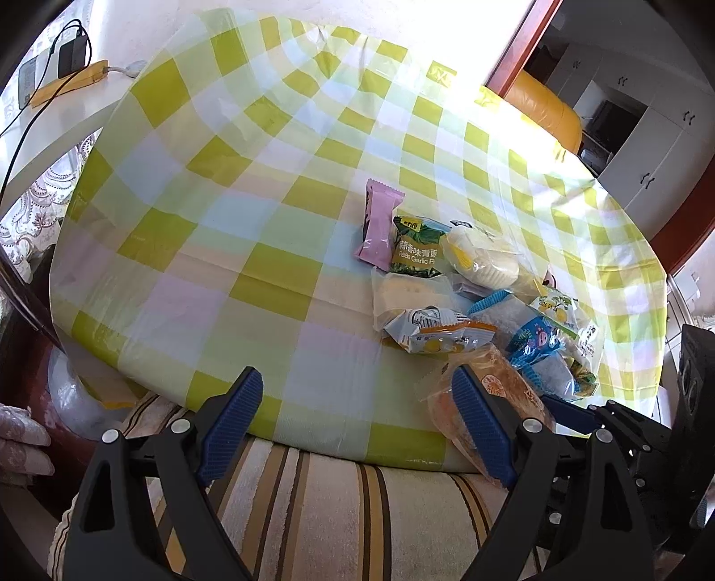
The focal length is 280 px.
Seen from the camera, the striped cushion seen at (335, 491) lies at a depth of 111 mm.
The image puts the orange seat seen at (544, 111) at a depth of 906 mm.
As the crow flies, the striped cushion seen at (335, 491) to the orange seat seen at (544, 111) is 1610 mm.
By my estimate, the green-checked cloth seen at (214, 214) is 206 mm from the camera.
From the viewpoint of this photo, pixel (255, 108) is 267 mm away.
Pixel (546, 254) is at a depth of 375 mm.
